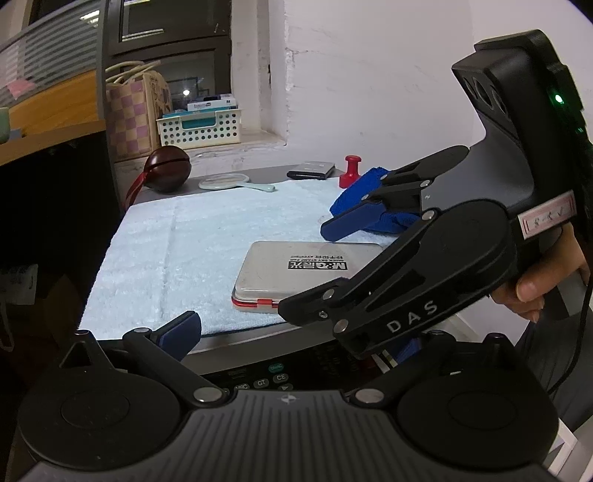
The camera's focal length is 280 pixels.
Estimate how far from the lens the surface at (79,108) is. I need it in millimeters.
I'd say 421 millimeters.
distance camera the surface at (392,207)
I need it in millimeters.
The camera is 188 millimeters from the surface at (392,207).
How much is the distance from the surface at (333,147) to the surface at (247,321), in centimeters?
~55.9 centimeters
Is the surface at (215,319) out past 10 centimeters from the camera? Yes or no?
yes
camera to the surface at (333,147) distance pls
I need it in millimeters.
The camera is 636 millimeters from the surface at (333,147).
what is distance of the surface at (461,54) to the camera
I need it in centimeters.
The surface at (461,54) sits about 55.5 centimeters away.
